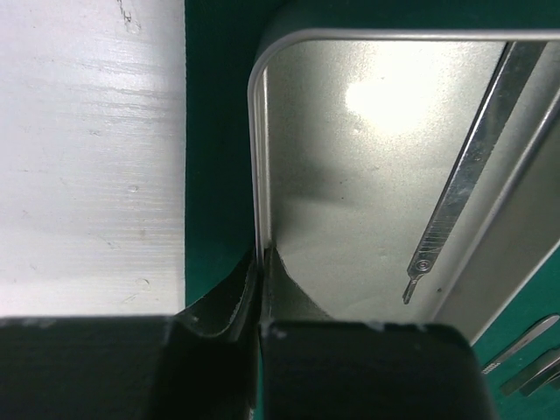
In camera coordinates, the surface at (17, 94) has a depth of 94 millimeters.
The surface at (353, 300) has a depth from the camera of 187 millimeters.
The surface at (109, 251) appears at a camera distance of 140 millimeters.
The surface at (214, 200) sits 126 millimeters from the camera.
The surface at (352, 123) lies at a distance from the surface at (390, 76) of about 17 millimeters.
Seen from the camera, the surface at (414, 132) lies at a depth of 113 millimeters.
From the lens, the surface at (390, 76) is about 98 millimeters away.
